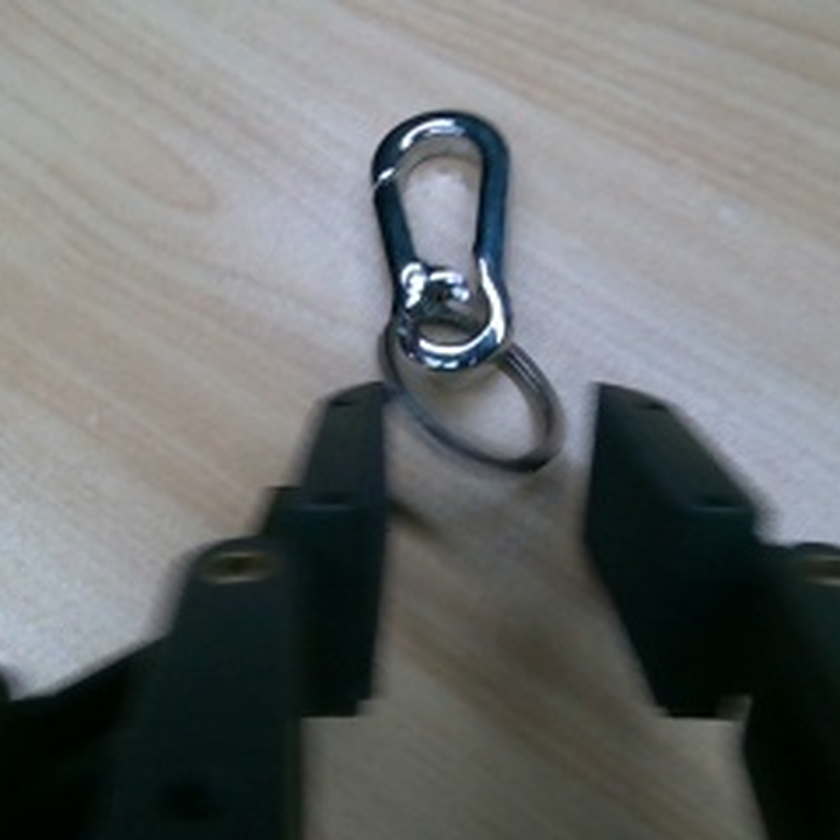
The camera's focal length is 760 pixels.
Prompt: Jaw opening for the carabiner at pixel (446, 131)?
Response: Approximately 19 millimeters.

